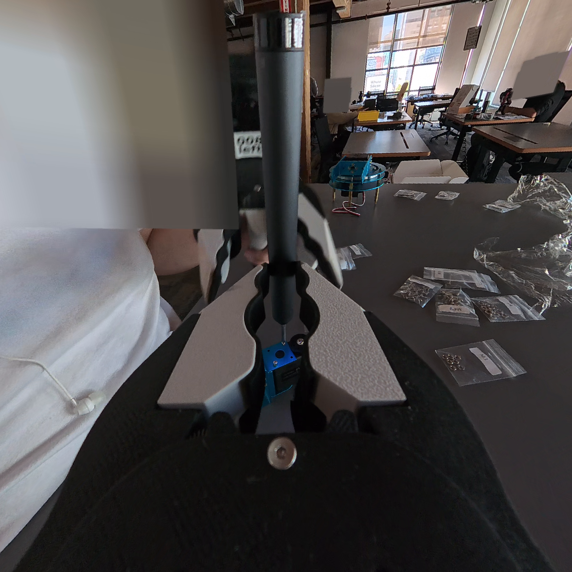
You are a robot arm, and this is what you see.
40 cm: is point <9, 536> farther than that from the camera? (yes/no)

no

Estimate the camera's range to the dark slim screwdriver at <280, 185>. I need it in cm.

10.3 cm

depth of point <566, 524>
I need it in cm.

15.0 cm

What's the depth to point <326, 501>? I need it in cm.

4.4 cm

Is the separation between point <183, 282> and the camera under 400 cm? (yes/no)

yes

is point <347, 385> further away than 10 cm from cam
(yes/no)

no

